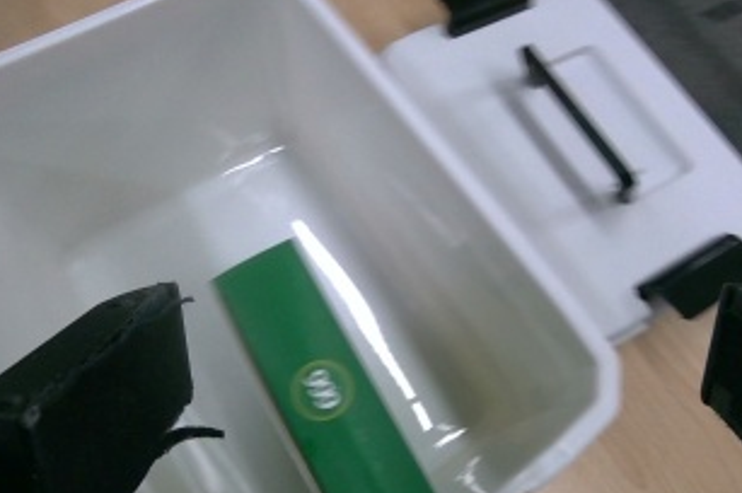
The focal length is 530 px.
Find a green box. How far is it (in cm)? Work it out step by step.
Location: (371, 479)
Edge pixels: (286, 425), (369, 379)
Span in the image = sqrt((369 - 286)^2 + (425 - 379)^2) = 95 px
Physical span ≈ 2.6 cm
Distance = focal length * physical span / span in the image = 530 * 2.6 / 95 = 14.5 cm
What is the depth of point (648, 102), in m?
0.343
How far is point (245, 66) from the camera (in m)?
0.265
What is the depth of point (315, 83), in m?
0.253
